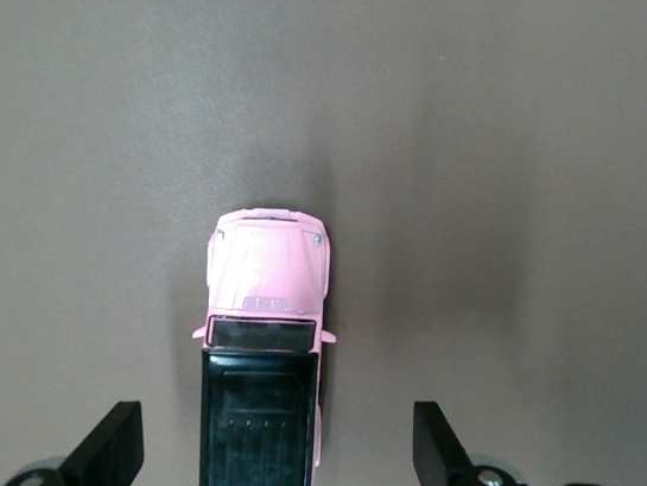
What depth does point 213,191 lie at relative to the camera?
0.207 meters

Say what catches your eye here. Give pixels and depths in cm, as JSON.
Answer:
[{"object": "jeep", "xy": [265, 357], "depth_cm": 16.6}]

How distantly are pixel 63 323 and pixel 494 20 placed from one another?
0.789 feet

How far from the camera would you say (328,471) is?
223mm

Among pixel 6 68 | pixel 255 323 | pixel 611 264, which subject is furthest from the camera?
pixel 611 264

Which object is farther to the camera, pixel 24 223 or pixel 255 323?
pixel 24 223

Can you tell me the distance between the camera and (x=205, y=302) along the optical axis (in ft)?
0.696

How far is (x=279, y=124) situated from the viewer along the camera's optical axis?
0.674 ft

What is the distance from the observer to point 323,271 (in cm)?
18.4

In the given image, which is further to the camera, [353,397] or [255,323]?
[353,397]

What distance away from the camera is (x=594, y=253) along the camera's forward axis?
0.717 feet

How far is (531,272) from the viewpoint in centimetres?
21.8

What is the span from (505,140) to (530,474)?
0.162 meters

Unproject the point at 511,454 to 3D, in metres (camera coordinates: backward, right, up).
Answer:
(-0.226, 0.091, -0.103)

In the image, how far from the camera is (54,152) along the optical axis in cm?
20.2

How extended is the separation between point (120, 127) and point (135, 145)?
0.010 metres

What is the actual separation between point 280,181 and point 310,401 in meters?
0.096

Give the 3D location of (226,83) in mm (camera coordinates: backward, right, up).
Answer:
(-203, -44, 71)
